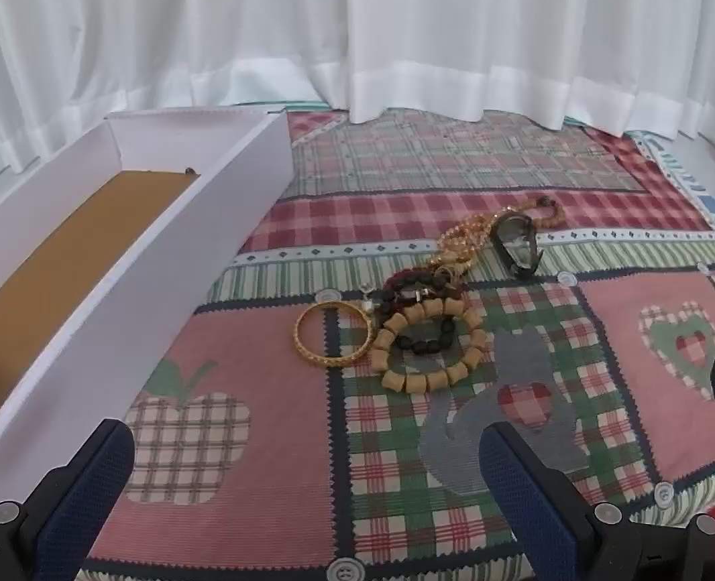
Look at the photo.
<question>What is the direct line distance between the patchwork quilt at x=241, y=467 and the dark oval pendant at x=518, y=249? I need it in mm. Leave out the unit.</question>
<answer>336</answer>
<question>Could you figure out which of the long white box at x=147, y=293 and the dark oval pendant at x=518, y=249 is farther away?</question>
<answer>dark oval pendant</answer>
<question>What's the as-the-crow-flies distance from the point at x=545, y=345 to the long white box at x=147, y=293? I need it in mm. Leave out the unit.</question>
<answer>326</answer>
<question>Give the depth of the patchwork quilt at x=241, y=467 relative to the camera. I need it in mm. Leave out the unit.</question>
<answer>254</answer>
<question>How far away does the point at x=346, y=295 sit from the point where this was shot? I need it in mm. Leave out the unit.</question>
<answer>369</answer>
